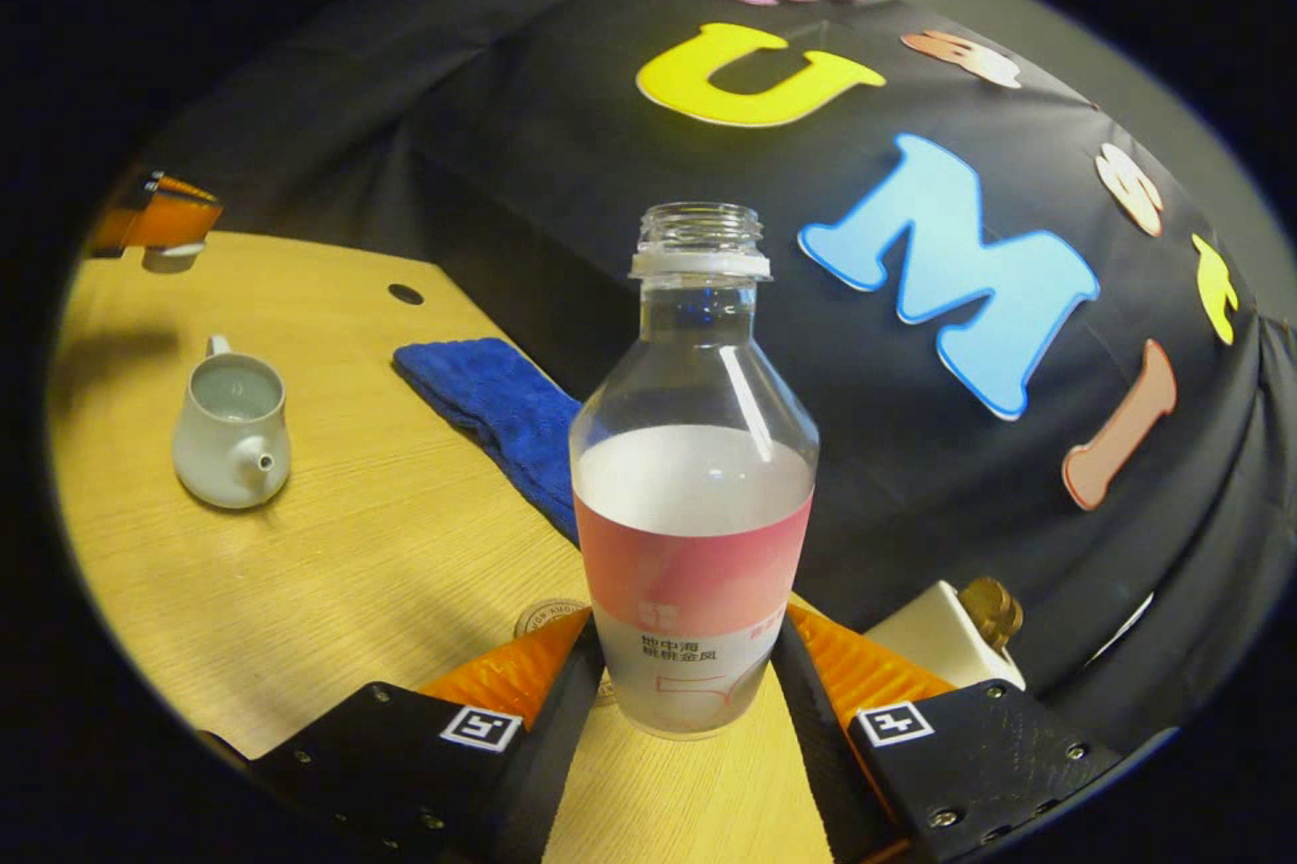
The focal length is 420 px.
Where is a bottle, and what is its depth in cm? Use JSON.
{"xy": [696, 430], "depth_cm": 7.8}
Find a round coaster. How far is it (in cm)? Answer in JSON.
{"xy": [548, 607], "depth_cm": 24.8}
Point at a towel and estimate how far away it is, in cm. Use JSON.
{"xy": [483, 387], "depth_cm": 38.3}
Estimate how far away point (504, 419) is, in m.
0.357
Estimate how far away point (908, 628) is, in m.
0.392
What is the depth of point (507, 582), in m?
0.249
